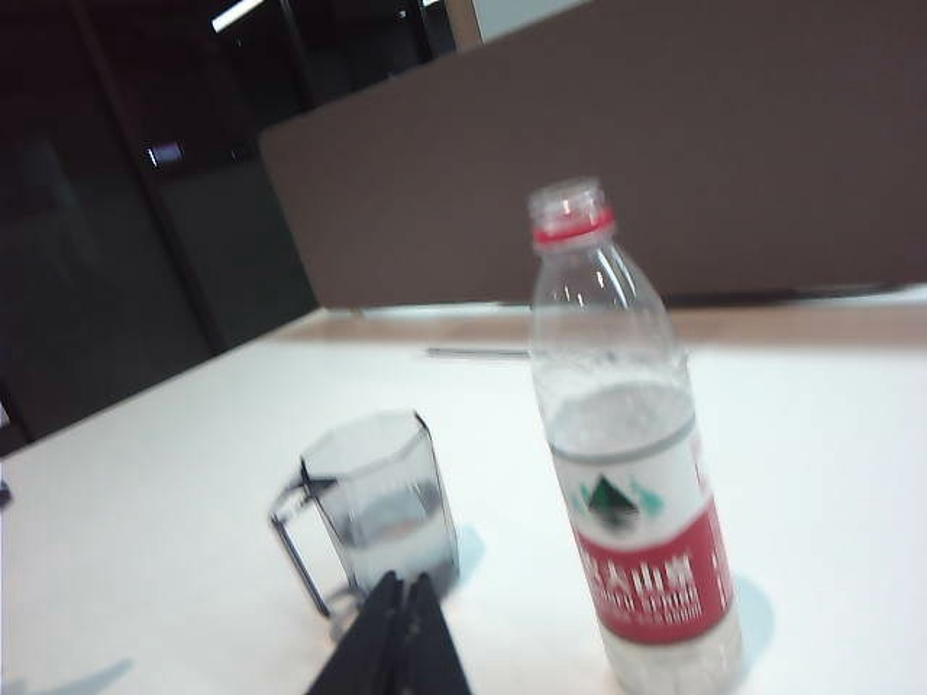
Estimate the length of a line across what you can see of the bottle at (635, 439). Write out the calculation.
Physical size ≈ 5.8 cm
Edges: (553, 457), (697, 427)
Size in pixels = √((697 - 553)² + (457 - 427)²) = 147 px
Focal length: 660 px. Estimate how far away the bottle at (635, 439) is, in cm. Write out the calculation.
Distance = focal length · physical size / size in pixels = 660 · 5.8 / 147 = 26.0 cm
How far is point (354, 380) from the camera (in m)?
0.871
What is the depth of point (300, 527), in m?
0.539
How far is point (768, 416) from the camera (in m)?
0.495
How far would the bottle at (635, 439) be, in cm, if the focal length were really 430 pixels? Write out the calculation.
Distance = focal length · physical size / size in pixels = 430 · 5.8 / 147 = 17.0 cm
